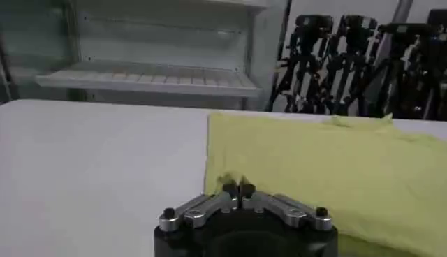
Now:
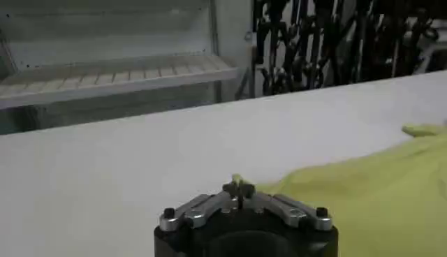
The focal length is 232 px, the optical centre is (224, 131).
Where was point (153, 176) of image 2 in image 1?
[158, 146]
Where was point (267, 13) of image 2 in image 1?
[298, 45]
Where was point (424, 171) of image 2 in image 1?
[374, 187]
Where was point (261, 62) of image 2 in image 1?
[288, 88]
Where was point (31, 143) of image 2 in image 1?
[80, 109]
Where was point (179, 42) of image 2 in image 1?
[216, 59]
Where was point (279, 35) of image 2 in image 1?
[308, 66]
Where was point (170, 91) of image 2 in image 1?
[200, 100]
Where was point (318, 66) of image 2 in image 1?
[342, 102]
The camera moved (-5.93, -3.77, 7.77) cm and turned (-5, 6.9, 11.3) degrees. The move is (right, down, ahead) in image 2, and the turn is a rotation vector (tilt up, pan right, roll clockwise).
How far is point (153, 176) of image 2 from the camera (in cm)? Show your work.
In image 1: (158, 146)
Lens distortion: small
With the camera's turn undone = (158, 146) rotated by (5, -6.9, -11.3) degrees = (130, 142)
Shift in y = 142 - 176 = -34 px
Pixels from centre = 142 - 131 = 11 px
Depth = (focal length * move down - pixels from centre * move ahead) / shift = (232 * (-3.77) - 11 * 7.77) / (-34) = (-874.64 - 85.47) / (-34) = -960.11 / (-34) = 28.2 cm
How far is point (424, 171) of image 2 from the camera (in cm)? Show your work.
In image 1: (374, 187)
Lens distortion: small
With the camera's turn undone = (374, 187) rotated by (5, -6.9, -11.3) degrees = (341, 138)
Shift in x = 341 - 424 = -83 px
Pixels from centre = 341 - 224 = 117 px
Depth = (focal length * move right - pixels from centre * move ahead) / shift = (232 * (-5.93) - 117 * 7.77) / (-83) = (-1375.76 - 909.09) / (-83) = -2284.85 / (-83) = 27.5 cm
